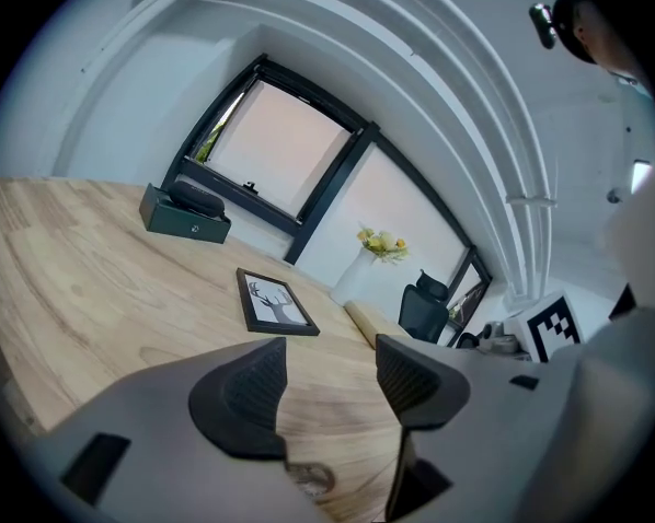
What distance is point <388, 253> from the camera at? 59.7 cm
What distance is point <299, 255> from the camera at? 101.6 cm
What distance is point <246, 329> from the camera at? 23.9 cm
What distance is point <443, 257> from the camera at? 149.5 cm
